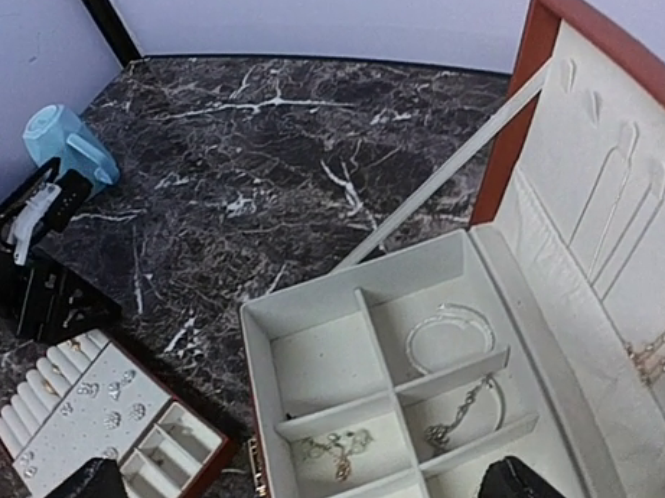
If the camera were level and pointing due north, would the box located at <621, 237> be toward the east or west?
east

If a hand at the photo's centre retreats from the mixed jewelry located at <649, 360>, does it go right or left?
left

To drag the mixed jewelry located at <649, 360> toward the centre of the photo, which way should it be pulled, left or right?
left

